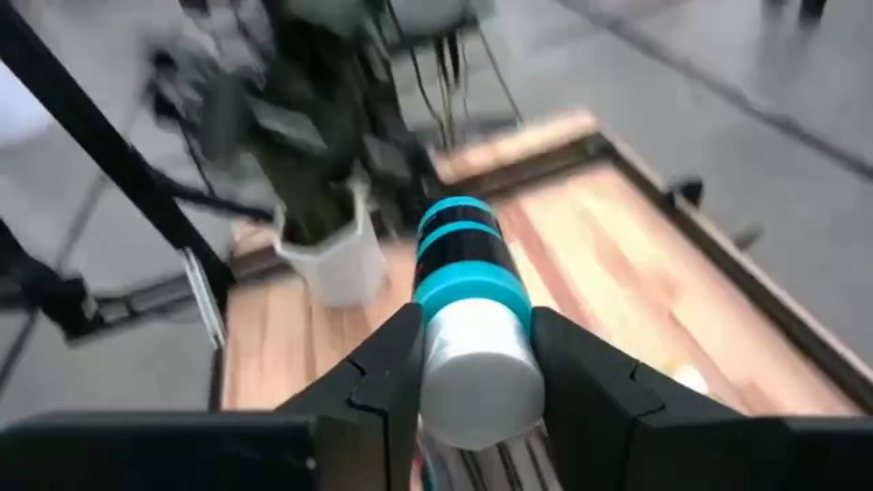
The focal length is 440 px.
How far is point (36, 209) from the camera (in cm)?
288.3
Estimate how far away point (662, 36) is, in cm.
291.7
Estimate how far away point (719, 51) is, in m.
2.664
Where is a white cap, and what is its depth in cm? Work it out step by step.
Pixel: (483, 390)
Opposite edges: (482, 299), (482, 448)
Apparent size = 448 - 299 = 149 px
Physical size ≈ 3.3 cm
Depth = focal length · physical size / apparent size = 440 · 3.3 / 149 = 9.7 cm
